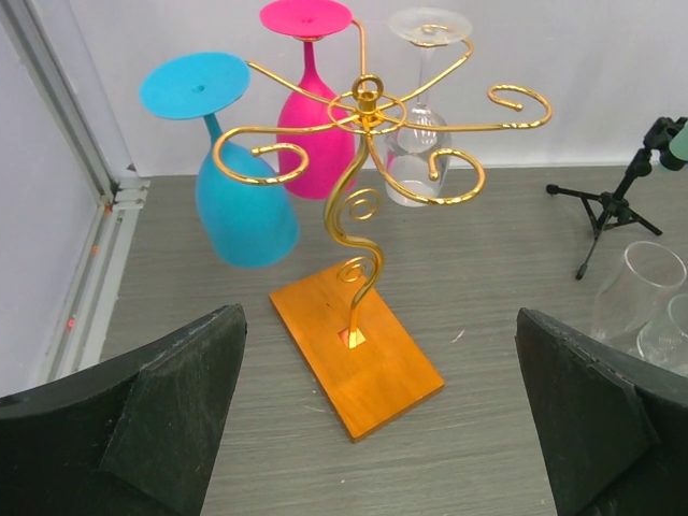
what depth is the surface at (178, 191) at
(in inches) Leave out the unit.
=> 29.4
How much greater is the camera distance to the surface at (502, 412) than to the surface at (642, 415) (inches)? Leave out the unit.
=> 17.3
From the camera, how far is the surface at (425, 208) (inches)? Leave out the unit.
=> 28.6
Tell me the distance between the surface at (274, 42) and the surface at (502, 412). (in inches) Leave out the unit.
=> 21.9
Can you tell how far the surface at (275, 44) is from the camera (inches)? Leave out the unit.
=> 25.3
